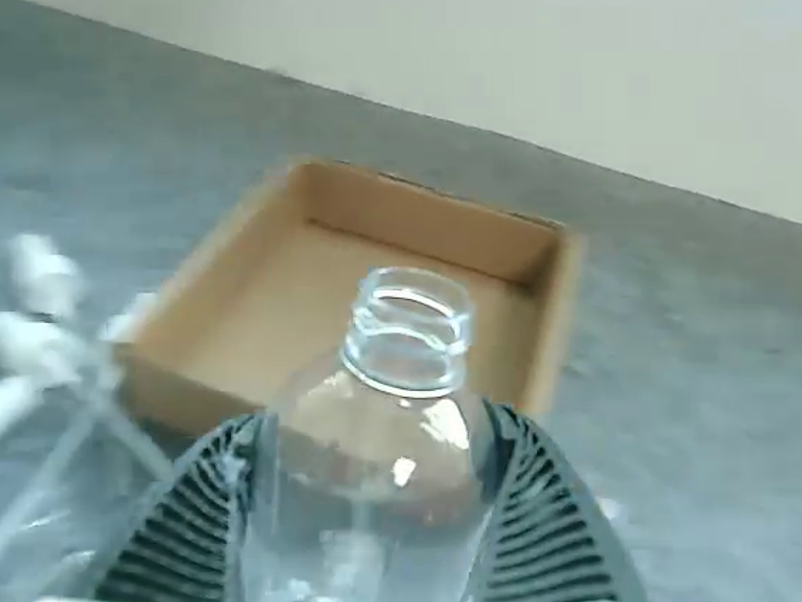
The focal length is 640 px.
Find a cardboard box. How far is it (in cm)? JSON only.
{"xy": [257, 303], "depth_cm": 30.8}
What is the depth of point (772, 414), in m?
0.302
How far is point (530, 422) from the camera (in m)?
0.114
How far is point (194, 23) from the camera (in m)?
0.495
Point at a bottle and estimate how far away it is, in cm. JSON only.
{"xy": [376, 476], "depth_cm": 10.2}
